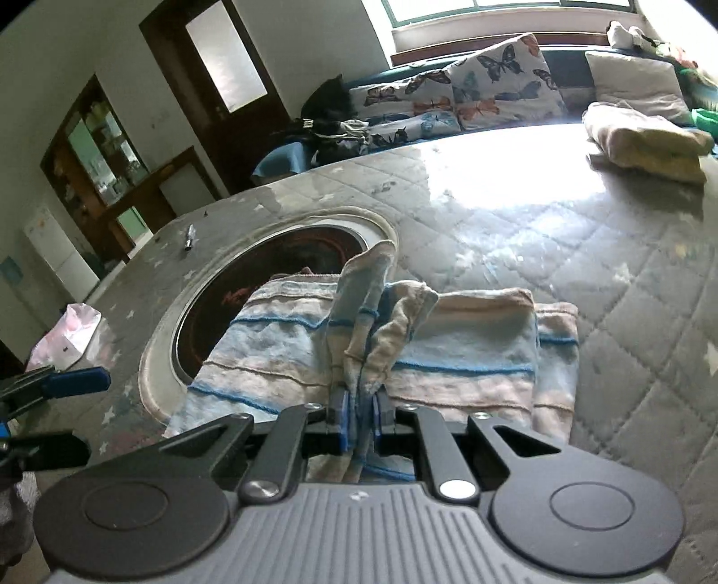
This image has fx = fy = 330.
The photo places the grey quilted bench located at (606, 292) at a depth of 7.2 inches.
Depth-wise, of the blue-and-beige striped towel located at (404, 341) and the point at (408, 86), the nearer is the blue-and-beige striped towel located at (404, 341).
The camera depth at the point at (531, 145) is 14.7 inches.
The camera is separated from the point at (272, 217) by 19.0 inches.
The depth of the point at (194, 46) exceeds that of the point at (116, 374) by 59.9 inches.
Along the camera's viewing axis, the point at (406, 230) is 12.7 inches out.
